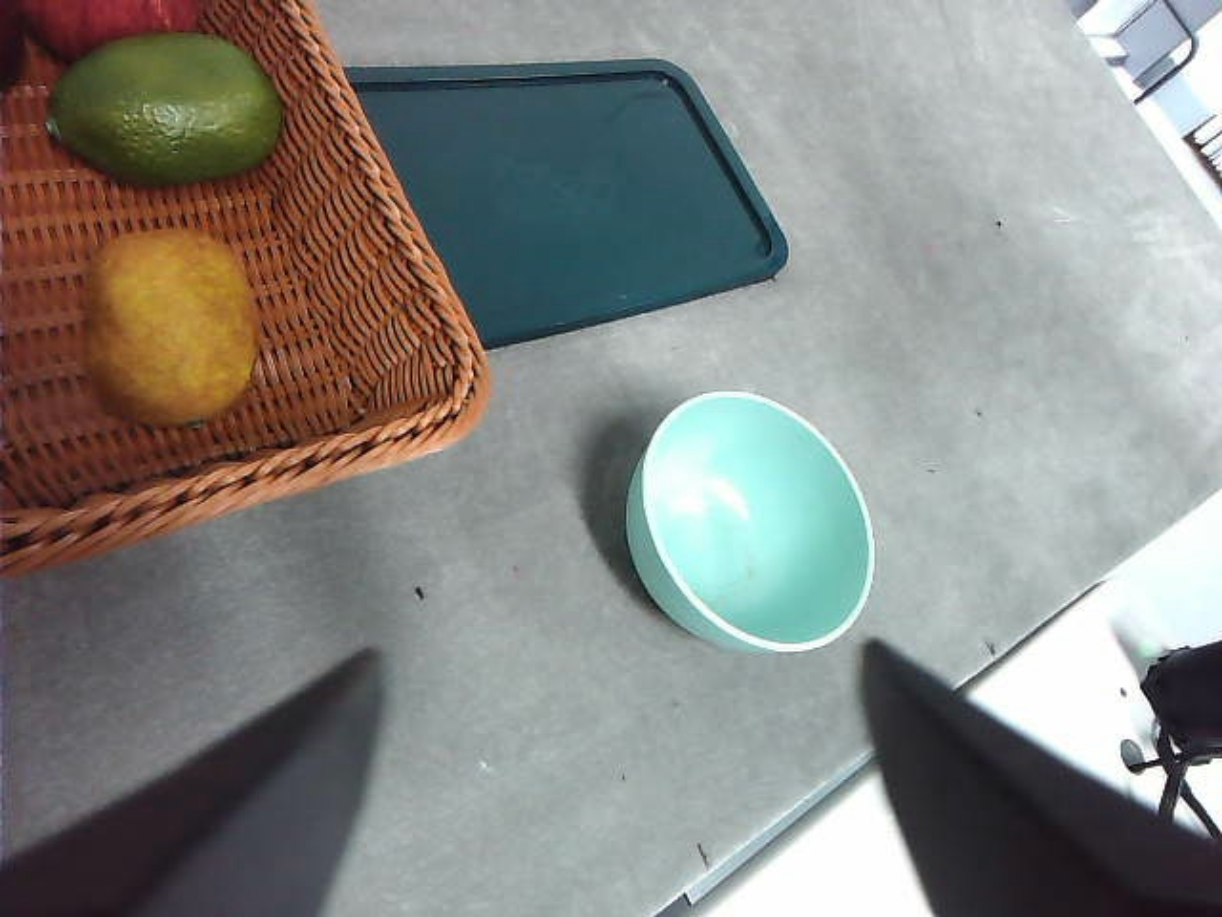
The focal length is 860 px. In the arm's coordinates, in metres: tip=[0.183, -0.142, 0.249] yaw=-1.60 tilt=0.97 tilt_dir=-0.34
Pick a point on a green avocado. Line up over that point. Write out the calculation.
Green avocado: pixel (172, 106)
Spot straight below the gripper: (360, 863)
Offset right in the picture ≈ -0.118 m
Offset up in the picture ≈ 0.245 m
Picture right, in the arm's axes = (cos(yaw), sin(yaw)) = (cos(-1.60), sin(-1.60)) = (-0.029, -1.000)
Picture up, in the arm's axes = (-sin(yaw), cos(yaw)) = (1.000, -0.029)
Move = offset right × picture right + offset up × picture up = -0.118 × (-0.029, -1.000) + 0.245 × (1.000, -0.029) = (0.248, 0.111) m
Goal = tip + move = (0.183, -0.142) + (0.248, 0.111) = (0.431, -0.031) m
Distance to move = √(0.248² + 0.111²) = 0.272 m
Lined up already (within 0.02 m)? 0.272 ≥ 0.02, so no
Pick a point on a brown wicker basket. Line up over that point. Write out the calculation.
Brown wicker basket: pixel (371, 373)
Spot straight below the gripper: (360, 863)
Offset right in the picture ≈ -0.028 m
Offset up in the picture ≈ 0.180 m
Picture right, in the arm's axes = (cos(yaw), sin(yaw)) = (cos(-1.60), sin(-1.60)) = (-0.029, -1.000)
Picture up, in the arm's axes = (-sin(yaw), cos(yaw)) = (1.000, -0.029)
Move = offset right × picture right + offset up × picture up = -0.028 × (-0.029, -1.000) + 0.180 × (1.000, -0.029) = (0.181, 0.023) m
Goal = tip + move = (0.183, -0.142) + (0.181, 0.023) = (0.364, -0.119) m
Distance to move = √(0.181² + 0.023²) = 0.182 m
Lined up already (within 0.02 m)? 0.182 ≥ 0.02, so no
